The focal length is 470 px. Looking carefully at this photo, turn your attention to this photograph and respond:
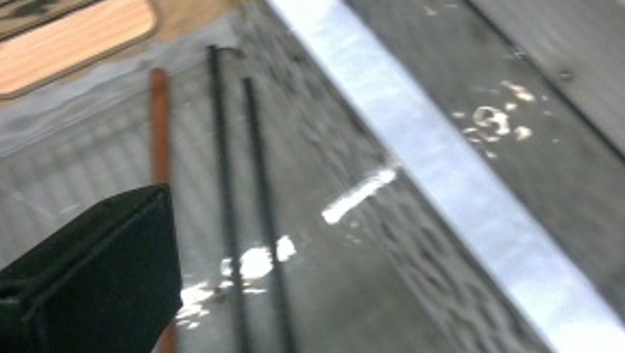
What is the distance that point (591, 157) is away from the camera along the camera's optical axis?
16.7cm

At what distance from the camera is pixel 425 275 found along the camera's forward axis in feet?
0.62

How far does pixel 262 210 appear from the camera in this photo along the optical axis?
0.23 meters

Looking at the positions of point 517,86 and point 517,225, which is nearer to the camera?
point 517,86

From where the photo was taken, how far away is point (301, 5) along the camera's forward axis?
29.6cm

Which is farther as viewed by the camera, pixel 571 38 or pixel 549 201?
pixel 571 38

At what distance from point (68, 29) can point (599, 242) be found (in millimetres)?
311

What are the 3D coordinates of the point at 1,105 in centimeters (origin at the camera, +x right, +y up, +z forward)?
(-14.6, 3.3, 23.9)

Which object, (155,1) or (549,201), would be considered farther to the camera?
(155,1)

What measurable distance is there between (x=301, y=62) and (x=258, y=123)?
0.07 m

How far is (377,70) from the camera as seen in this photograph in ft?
0.89

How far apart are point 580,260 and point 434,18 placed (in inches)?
5.21

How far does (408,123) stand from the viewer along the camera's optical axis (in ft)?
0.83

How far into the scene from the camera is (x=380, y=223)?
20.8cm

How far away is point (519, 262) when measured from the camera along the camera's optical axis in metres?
0.22

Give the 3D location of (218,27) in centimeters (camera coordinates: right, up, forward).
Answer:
(-5.0, 8.1, 26.4)

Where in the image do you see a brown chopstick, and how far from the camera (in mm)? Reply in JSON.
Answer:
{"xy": [160, 134], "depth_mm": 256}
